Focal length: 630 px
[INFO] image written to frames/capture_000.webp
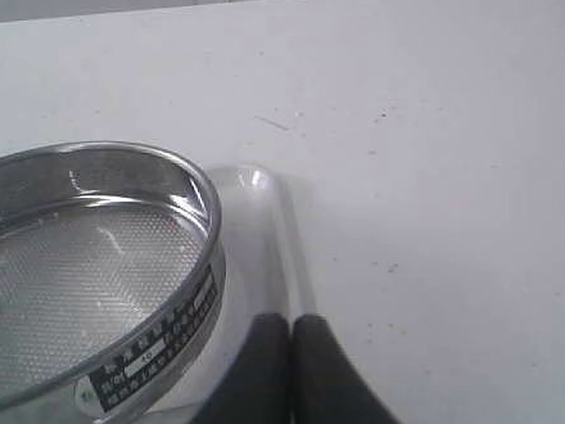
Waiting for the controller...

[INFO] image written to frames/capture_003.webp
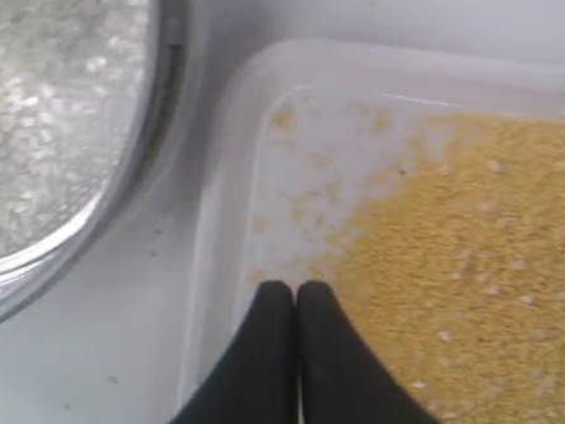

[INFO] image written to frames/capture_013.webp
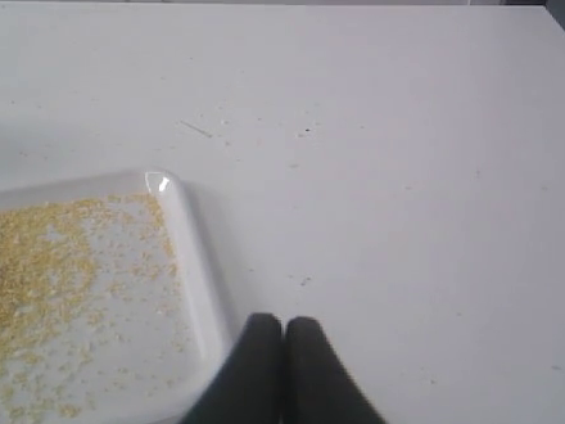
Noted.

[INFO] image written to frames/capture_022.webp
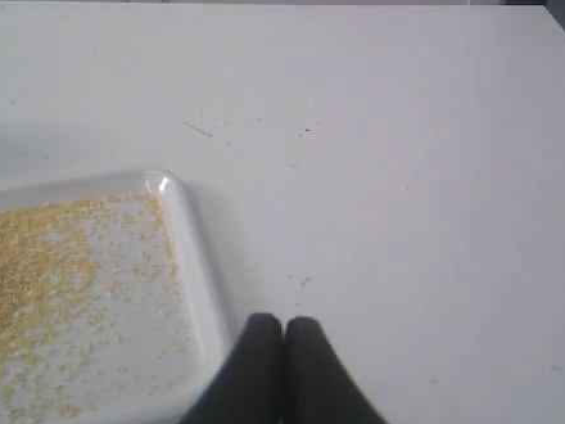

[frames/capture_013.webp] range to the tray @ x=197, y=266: 13.8 inches
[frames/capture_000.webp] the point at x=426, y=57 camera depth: 21.4 inches
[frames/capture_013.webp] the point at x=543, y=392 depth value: 11.4 inches
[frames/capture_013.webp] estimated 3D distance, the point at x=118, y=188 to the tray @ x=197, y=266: 3.8 inches
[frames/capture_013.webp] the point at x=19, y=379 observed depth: 11.5 inches
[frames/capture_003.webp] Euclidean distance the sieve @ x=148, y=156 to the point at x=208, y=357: 3.0 inches
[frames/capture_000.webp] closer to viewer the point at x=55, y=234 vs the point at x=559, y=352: The point at x=559, y=352
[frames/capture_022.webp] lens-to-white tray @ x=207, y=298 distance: 13.1 inches
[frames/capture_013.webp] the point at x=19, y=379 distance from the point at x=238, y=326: 4.0 inches
